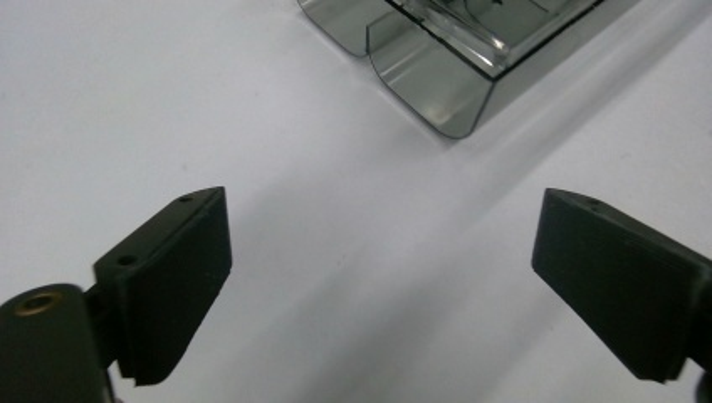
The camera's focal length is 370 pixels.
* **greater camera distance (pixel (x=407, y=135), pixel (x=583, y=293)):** Pixel (x=407, y=135)
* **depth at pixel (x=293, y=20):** 190 millimetres
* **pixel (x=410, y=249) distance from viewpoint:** 140 millimetres
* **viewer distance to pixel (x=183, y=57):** 183 millimetres
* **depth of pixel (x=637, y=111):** 161 millimetres
